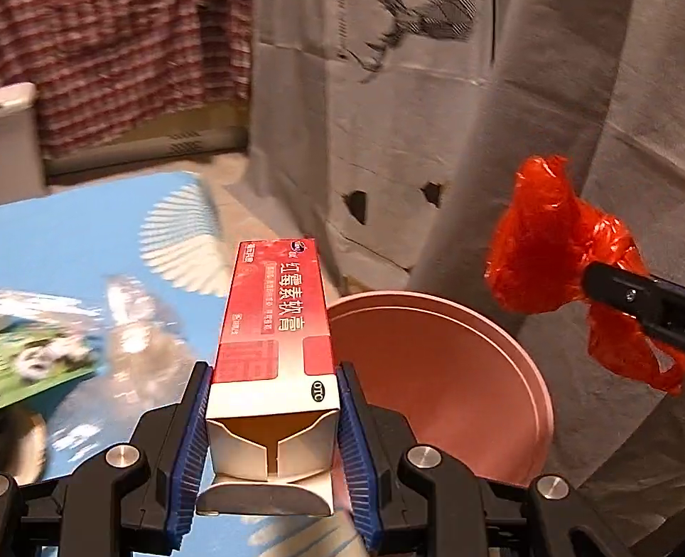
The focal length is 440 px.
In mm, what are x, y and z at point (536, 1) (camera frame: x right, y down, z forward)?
(187, -243, 310)

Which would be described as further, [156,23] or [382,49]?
[156,23]

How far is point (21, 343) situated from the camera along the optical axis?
0.25 m

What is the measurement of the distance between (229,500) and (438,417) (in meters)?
0.43

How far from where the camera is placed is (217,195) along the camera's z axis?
113.1 cm

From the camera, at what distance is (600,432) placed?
346mm

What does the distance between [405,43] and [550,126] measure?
0.753ft

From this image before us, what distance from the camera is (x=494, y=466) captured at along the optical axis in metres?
0.38

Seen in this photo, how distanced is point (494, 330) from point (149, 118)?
3.601 feet

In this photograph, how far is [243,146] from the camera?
137.4 centimetres

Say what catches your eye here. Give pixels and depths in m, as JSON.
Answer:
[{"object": "green printed packet", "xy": [5, 370], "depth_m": 0.217}, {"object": "pink bin", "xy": [453, 370], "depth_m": 0.461}]

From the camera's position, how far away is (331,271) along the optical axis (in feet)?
2.82

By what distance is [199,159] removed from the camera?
1.30 m

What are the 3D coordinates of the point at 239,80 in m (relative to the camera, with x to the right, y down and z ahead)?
(-0.281, -0.565, 1.127)

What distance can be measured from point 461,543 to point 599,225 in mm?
185

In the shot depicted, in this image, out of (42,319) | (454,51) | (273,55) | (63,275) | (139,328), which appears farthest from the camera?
(273,55)

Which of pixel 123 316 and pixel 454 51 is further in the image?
pixel 454 51

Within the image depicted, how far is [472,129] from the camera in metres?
0.41
